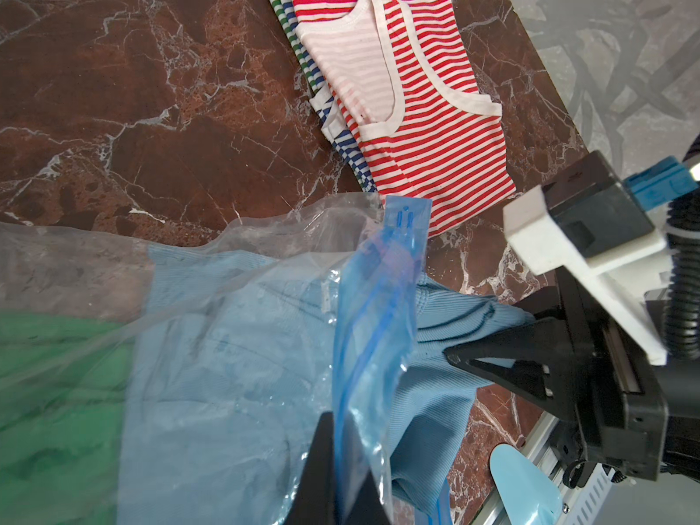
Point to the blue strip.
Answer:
[376,295]

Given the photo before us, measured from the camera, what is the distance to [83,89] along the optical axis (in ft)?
0.756

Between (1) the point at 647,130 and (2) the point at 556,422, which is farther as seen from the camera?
(1) the point at 647,130

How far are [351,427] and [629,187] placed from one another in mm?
133

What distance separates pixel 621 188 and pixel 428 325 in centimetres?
12.7

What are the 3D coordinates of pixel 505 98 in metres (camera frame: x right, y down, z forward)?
(0.225, -0.225, 0.441)

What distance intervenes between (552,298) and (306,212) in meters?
0.210

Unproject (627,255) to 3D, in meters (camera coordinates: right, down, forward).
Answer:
(0.112, -0.003, 0.125)

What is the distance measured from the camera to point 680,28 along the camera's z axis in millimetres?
412

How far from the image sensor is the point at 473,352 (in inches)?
7.92

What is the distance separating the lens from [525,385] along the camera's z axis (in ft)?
0.654

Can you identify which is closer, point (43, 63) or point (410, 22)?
point (43, 63)

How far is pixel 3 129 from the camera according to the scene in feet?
0.679

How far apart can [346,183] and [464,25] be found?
12.27 inches

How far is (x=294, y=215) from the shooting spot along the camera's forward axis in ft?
0.939

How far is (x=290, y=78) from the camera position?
1.010 ft

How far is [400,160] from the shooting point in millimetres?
299

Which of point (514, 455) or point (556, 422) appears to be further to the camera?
point (556, 422)
